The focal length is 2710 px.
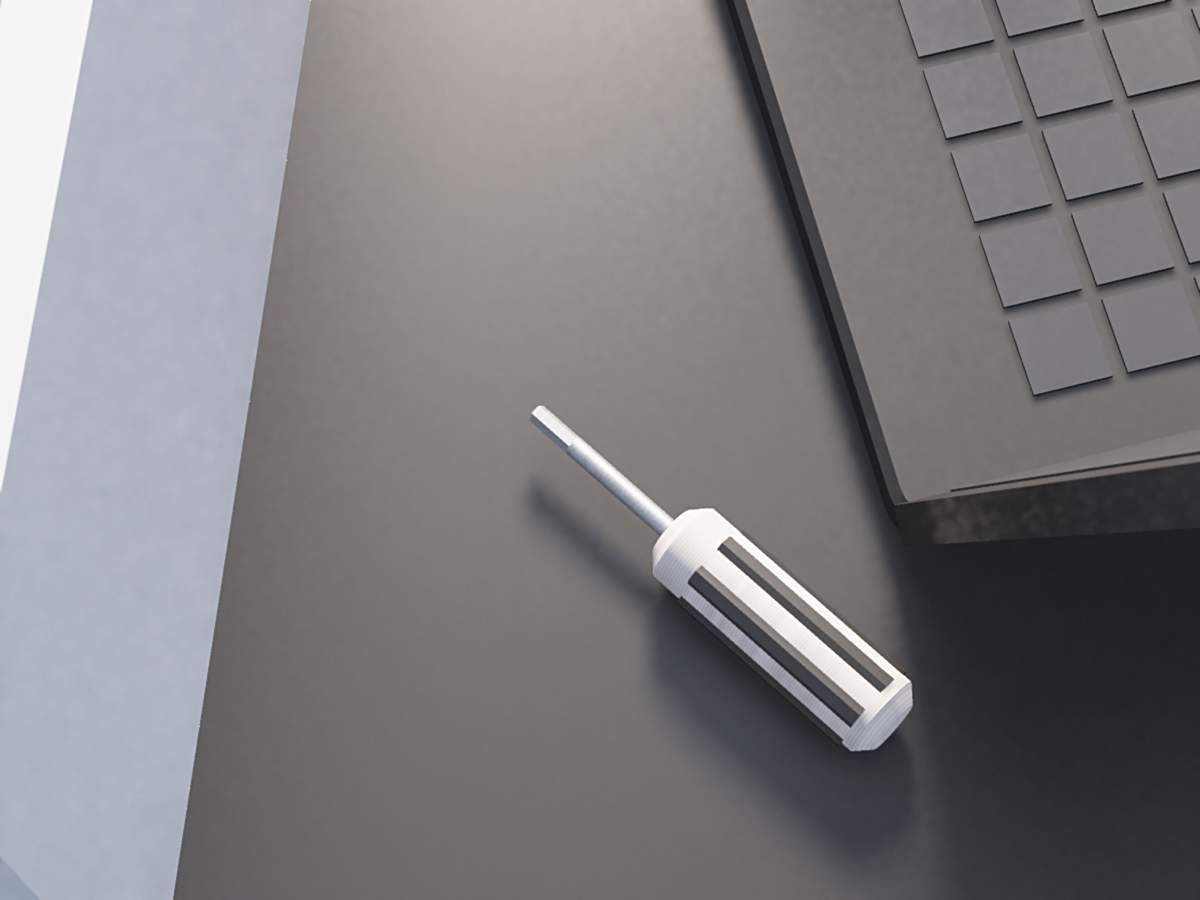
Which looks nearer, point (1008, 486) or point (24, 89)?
point (24, 89)

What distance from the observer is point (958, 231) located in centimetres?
53.4

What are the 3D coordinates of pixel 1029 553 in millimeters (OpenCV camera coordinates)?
(83, 20, 523)

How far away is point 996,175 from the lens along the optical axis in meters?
0.537

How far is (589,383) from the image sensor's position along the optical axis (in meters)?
0.535

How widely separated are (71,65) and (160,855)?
0.168 m

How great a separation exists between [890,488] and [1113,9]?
4.48 inches

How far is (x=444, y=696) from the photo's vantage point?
512mm

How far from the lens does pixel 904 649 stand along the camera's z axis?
20.30 inches

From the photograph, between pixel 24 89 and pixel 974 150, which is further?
pixel 974 150

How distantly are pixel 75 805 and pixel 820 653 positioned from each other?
0.492 feet

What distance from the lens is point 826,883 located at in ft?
1.639

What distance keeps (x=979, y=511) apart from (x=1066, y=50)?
0.461 ft

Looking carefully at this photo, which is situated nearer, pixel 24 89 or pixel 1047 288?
pixel 24 89

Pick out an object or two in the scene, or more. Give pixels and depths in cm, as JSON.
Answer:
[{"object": "screwdriver", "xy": [762, 612], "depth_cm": 50.0}]

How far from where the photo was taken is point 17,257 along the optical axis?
0.358 metres

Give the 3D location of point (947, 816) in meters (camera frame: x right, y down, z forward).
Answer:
(0.065, 0.068, 0.504)

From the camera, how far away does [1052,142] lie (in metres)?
0.540
